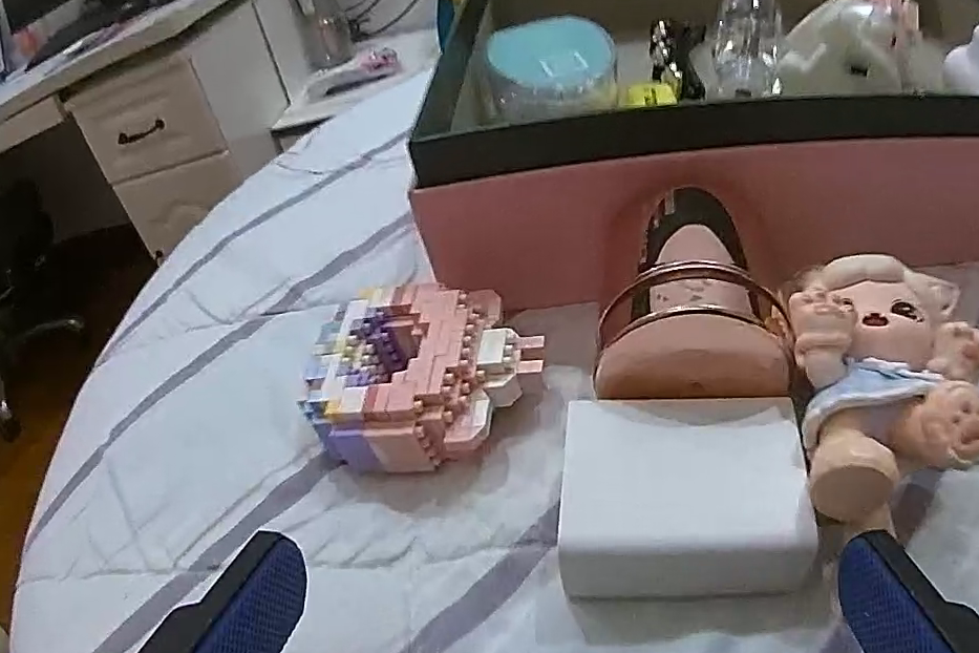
Does a 8.7 cm opening suffice to grasp the white block located at (683, 494) across its width? True or false?
=> True.
Looking at this photo, what's the depth of the white block located at (683, 494)?
=> 11.3 cm.
Guess how far the small doll located at (887, 357) is from the lens.
=> 12.6 cm.
